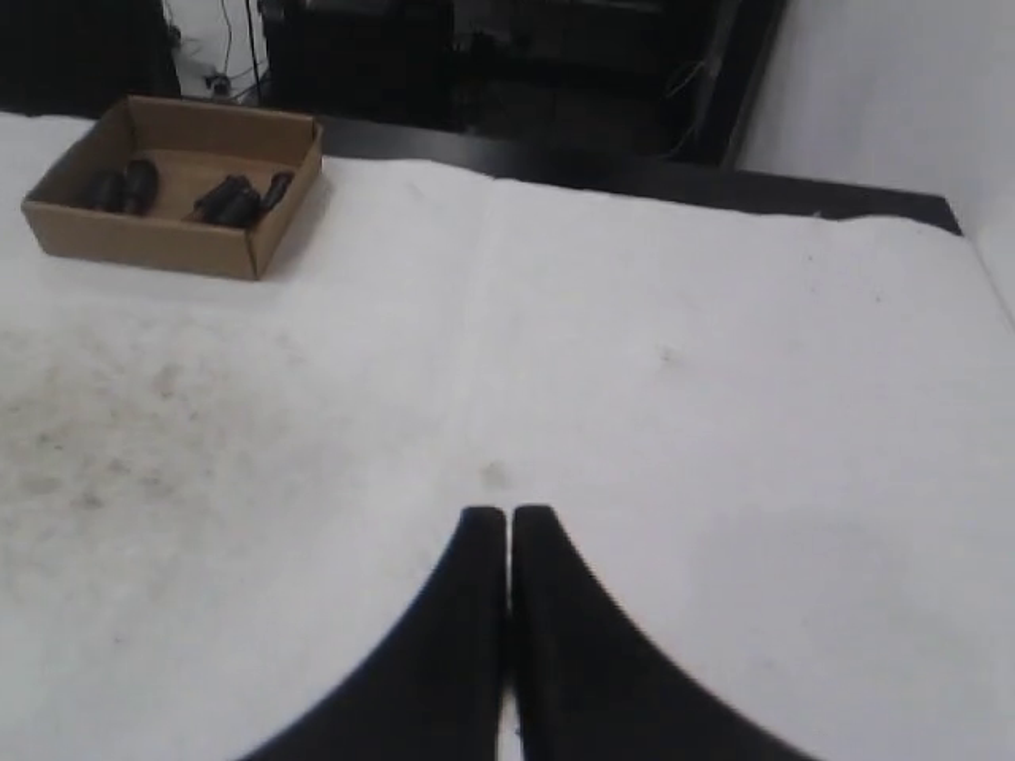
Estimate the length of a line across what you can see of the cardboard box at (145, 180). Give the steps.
Real size ≈ 16.9 cm
Edges: (51, 169), (301, 200)
Apparent size = √((301 - 51)² + (200 - 169)²) = 252 px
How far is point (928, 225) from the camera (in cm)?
63.1
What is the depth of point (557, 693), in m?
0.070
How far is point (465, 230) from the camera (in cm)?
58.0
